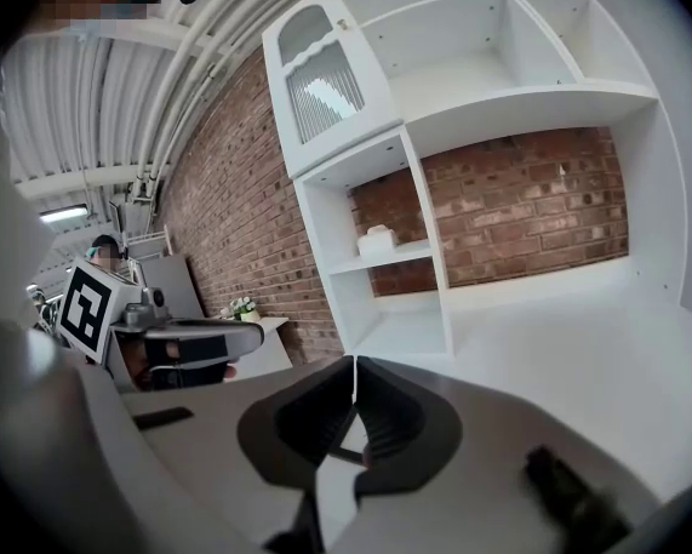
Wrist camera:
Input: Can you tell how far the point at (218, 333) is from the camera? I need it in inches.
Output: Around 5.3 inches
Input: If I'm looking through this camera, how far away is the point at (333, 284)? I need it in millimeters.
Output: Around 483 millimeters
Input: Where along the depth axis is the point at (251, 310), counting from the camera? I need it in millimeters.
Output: Around 1114 millimeters
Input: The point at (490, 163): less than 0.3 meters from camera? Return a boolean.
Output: False
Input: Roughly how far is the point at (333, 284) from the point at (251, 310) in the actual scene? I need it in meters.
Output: Around 0.882 meters
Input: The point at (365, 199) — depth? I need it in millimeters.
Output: Around 672 millimeters
